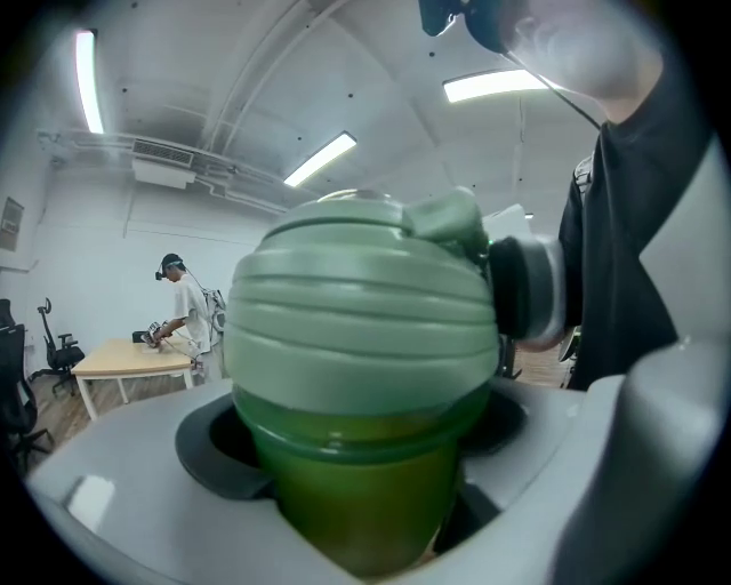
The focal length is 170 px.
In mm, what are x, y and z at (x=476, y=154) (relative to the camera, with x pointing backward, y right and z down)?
(-2305, 2095, -2436)

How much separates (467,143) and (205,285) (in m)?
5.00

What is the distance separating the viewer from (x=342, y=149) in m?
1.54

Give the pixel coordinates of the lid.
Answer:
(360,331)

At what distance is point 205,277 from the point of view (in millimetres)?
2277

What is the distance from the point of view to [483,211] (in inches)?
161.34

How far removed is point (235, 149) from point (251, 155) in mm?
317

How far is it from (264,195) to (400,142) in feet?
8.63

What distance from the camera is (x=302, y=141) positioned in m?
2.18

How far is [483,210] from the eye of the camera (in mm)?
4056

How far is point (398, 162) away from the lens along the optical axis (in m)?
2.82

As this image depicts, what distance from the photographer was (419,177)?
324.5 centimetres

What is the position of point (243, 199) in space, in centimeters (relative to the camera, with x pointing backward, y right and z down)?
(-229.6, -191.7, -145.3)

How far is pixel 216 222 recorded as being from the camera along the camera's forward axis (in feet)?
7.73

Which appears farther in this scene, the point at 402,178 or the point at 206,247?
the point at 402,178

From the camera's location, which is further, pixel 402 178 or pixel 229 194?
pixel 402 178

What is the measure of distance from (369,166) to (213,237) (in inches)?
124.05
